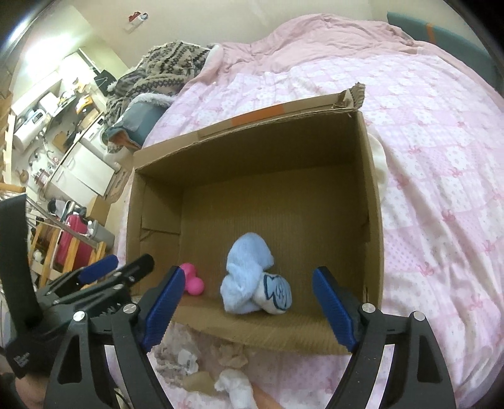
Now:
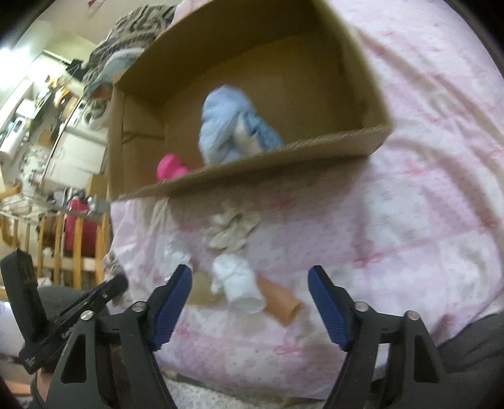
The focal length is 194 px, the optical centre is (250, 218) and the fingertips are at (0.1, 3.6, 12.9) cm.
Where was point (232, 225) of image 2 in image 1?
[239, 352]
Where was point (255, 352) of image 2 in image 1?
out of view
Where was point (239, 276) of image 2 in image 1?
[241, 390]
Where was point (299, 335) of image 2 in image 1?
out of view
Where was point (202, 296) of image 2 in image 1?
[205, 388]
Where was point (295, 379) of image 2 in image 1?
out of view
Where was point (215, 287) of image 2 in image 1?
[219, 387]
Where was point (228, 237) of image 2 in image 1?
[235, 360]
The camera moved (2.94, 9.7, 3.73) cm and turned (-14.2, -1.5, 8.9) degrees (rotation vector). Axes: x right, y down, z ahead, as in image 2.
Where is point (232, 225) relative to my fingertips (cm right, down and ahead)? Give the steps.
Match in image 1: (239, 352)
Lens distortion: too large to triangulate
Estimated depth ≈ 17.9 cm
Right of the camera = (x - centre x) · depth / focal length = (232 - 250) · 17.9 / 194 = -1.7 cm
Down from the camera = (y - centre y) · depth / focal length = (225 - 218) · 17.9 / 194 = 0.6 cm
From the fingertips = (right, down, depth) - fingertips = (-1.7, 0.6, 17.9) - (0.1, 3.6, 12.9) = (-1.8, -3.0, 5.0) cm
Is that point where the fingertips would close? no
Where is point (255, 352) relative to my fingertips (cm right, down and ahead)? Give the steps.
Match in image 1: out of view, so can't triangulate
Estimated depth ≈ 13.8 cm
Right of the camera ≈ 0.4 cm
Down from the camera ≈ 11.5 cm
From the fingertips = (right, down, depth) - fingertips = (0.4, 11.5, 13.8) - (0.1, 3.6, 12.9) = (0.3, 7.9, 0.9) cm
Is that point where the fingertips would close? no
